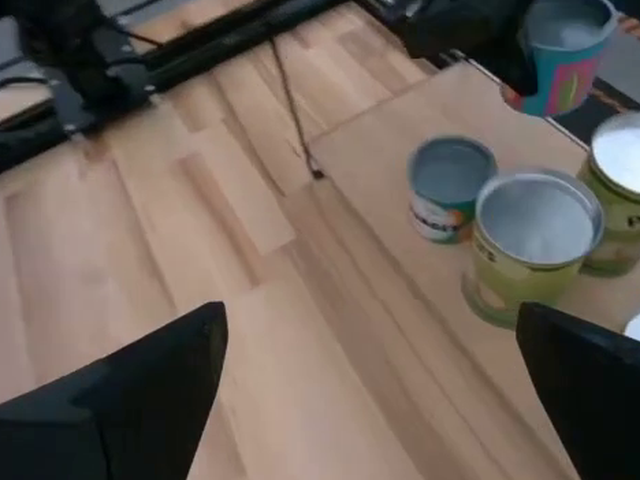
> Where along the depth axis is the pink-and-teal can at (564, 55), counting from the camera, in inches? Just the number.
10.7
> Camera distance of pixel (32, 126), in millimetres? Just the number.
597
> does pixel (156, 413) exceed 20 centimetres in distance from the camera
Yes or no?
No.
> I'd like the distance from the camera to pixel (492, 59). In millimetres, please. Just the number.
281
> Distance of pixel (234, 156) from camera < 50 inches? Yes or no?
Yes.
